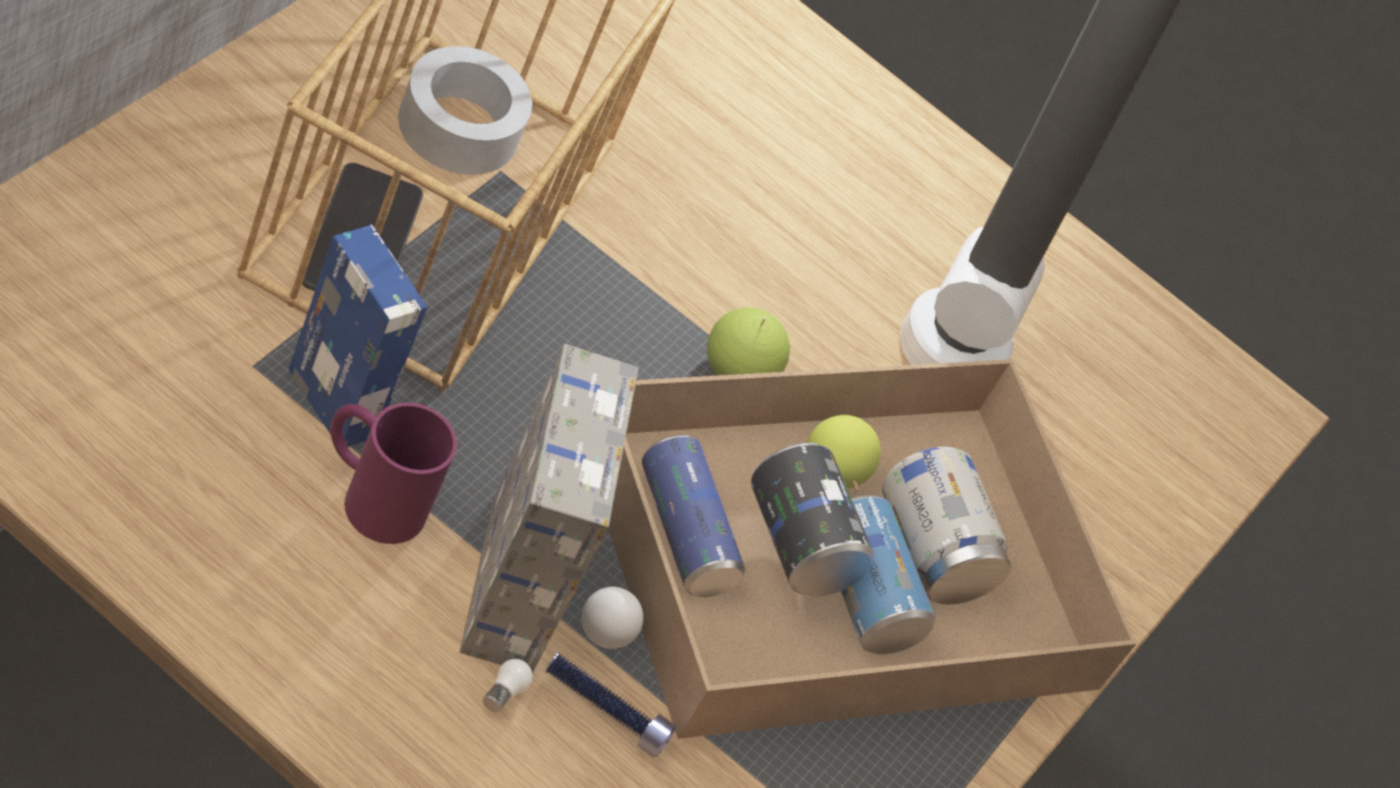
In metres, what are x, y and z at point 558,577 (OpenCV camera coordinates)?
(-0.108, 0.139, 2.123)

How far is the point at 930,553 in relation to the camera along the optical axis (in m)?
2.352

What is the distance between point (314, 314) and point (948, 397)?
0.596 metres

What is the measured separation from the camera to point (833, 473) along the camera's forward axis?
2314 millimetres

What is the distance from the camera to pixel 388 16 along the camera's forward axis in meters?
2.391

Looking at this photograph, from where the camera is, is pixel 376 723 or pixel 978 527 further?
pixel 978 527

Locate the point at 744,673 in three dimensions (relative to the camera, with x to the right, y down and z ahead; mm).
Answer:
(36, 229, 2289)

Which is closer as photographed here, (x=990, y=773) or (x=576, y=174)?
(x=990, y=773)

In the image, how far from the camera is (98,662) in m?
2.835

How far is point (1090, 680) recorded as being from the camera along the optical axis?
7.809 feet

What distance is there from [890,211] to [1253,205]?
129.9 cm

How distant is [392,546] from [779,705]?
337 mm

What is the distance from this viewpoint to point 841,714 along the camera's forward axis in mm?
2287

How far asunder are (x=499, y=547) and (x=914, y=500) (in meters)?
0.400

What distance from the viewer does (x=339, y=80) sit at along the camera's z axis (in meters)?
2.320

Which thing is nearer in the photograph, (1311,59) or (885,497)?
(885,497)

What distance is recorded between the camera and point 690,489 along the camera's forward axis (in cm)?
231.9
